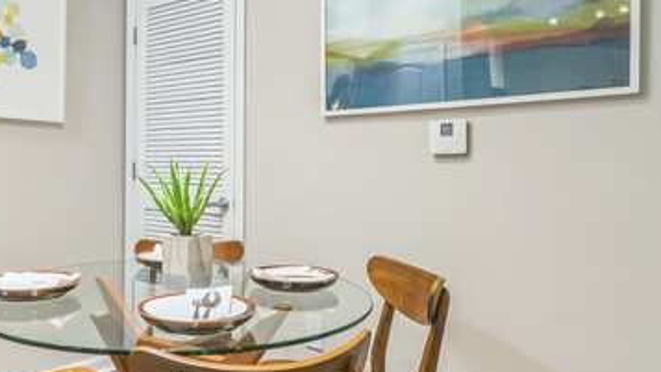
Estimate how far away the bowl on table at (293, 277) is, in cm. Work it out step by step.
Endpoints: (250, 277), (338, 277)
Actual size ≈ 28.5 cm
Apparent size = 338 - 250 = 88 px
Focal length ≈ 590 px
Depth = focal length × actual size / apparent size = 590 × 28.5 / 88 = 191.1 cm
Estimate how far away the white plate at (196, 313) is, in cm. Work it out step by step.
Endpoints: (143, 320), (253, 304)
Actual size ≈ 27.4 cm
Apparent size = √((253 - 143)² + (320 - 304)²) = 111 px
Depth = focal length × actual size / apparent size = 590 × 27.4 / 111 = 145.6 cm
